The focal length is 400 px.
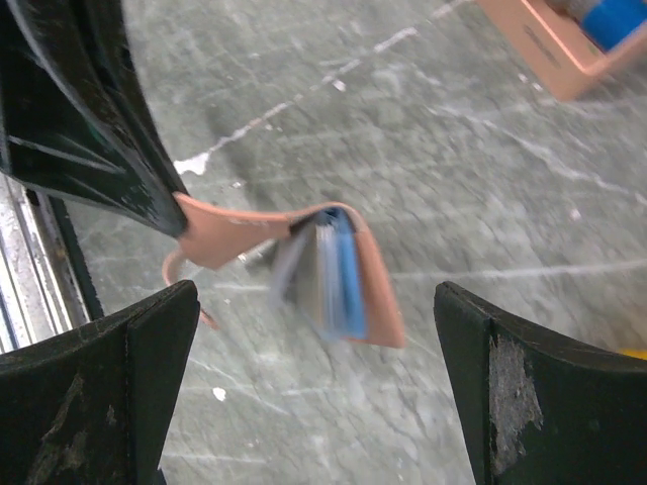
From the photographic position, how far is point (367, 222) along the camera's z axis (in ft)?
0.90

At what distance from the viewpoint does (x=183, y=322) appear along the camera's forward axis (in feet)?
0.44

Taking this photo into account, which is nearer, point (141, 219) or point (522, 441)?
point (522, 441)

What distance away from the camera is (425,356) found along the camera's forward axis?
26.2 cm

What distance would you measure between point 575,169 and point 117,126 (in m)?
0.25

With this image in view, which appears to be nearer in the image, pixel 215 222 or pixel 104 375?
pixel 104 375

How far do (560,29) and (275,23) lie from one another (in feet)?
0.64

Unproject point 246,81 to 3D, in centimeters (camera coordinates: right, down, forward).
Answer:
(-6.5, -12.2, 30.4)

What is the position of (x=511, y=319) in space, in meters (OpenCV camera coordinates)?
(0.045, 0.020, 0.099)

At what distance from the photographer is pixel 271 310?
290 mm

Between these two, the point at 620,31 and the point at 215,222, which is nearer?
the point at 215,222

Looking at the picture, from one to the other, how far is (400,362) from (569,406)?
208 mm

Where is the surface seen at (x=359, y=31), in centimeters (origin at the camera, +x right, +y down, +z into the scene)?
(2.0, -14.9, 28.3)

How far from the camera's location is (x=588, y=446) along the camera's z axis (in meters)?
0.06

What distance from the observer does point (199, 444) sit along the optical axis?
29.9 centimetres

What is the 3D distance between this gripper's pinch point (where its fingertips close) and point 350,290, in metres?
0.04

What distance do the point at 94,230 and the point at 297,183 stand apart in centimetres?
18.4

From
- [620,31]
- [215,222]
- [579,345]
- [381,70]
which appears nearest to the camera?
[579,345]

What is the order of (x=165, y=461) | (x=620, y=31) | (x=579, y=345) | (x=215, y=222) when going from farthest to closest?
(x=165, y=461) → (x=620, y=31) → (x=215, y=222) → (x=579, y=345)

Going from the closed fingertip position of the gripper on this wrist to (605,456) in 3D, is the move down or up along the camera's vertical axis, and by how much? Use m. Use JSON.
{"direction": "down", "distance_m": 0.017}

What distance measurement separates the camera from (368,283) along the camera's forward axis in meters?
0.19

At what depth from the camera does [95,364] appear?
0.275 feet

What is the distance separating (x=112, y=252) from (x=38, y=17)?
222 millimetres

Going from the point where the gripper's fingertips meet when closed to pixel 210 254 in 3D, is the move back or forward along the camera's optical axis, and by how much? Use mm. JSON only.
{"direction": "forward", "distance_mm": 59}

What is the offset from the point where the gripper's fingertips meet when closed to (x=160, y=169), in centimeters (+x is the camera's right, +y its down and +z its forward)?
(-7.5, -4.9, 3.1)

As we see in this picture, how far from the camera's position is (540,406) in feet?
0.24

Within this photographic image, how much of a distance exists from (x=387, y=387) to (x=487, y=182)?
151 millimetres
